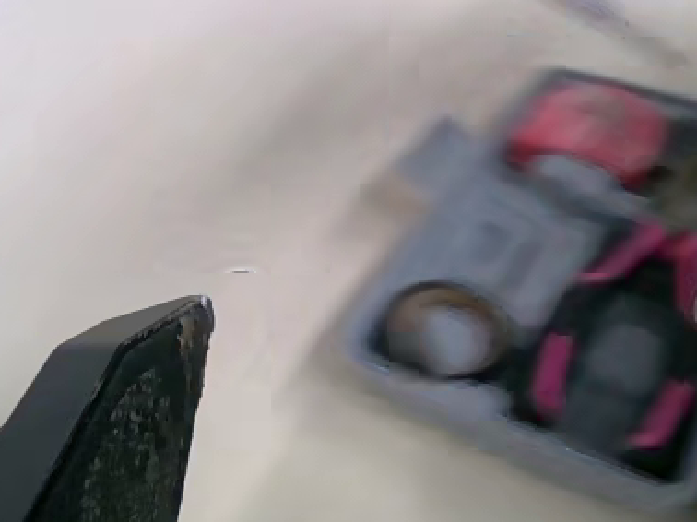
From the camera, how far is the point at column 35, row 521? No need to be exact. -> 2 inches from the camera.
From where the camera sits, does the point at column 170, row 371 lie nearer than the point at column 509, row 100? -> Yes.
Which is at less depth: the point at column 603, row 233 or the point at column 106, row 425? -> The point at column 106, row 425 is closer.
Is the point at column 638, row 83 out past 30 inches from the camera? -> No.
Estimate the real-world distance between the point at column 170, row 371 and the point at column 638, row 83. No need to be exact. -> They're about 13 inches apart.
